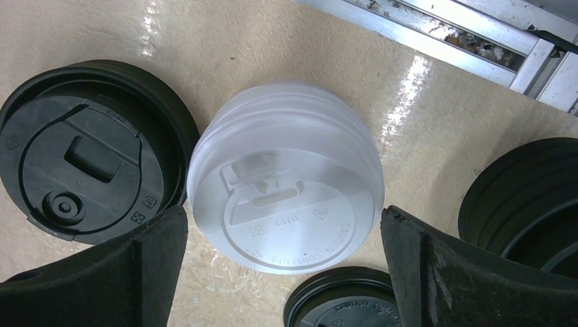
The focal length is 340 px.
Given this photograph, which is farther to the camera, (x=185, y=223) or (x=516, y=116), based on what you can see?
(x=516, y=116)

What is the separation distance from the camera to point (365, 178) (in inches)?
5.34

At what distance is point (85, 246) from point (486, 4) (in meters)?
0.268

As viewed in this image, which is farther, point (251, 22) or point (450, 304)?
point (251, 22)

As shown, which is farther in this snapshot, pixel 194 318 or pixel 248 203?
pixel 194 318

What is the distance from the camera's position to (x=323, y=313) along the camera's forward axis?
20.9cm

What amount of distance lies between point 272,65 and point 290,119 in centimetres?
5.0

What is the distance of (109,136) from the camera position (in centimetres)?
14.5

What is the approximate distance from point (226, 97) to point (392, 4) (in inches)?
3.81

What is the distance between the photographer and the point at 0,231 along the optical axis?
0.682 feet

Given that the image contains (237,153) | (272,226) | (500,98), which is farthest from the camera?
(500,98)

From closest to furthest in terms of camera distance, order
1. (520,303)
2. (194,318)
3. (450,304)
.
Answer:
(520,303) < (450,304) < (194,318)

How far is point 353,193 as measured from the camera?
0.455ft

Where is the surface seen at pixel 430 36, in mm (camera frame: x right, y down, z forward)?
(73, -65, 180)

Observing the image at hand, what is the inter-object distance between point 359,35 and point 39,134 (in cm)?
14.8

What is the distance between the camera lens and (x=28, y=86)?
0.146m

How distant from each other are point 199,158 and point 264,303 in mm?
132

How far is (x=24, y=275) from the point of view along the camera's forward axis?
0.242ft

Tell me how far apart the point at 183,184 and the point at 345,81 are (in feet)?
0.309

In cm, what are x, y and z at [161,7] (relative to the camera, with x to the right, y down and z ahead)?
(-5.9, -7.2, 16.0)

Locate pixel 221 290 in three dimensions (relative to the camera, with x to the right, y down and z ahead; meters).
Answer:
(-0.045, 0.084, 0.224)

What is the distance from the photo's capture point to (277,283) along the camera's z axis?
221 mm

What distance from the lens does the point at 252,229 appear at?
0.155 meters
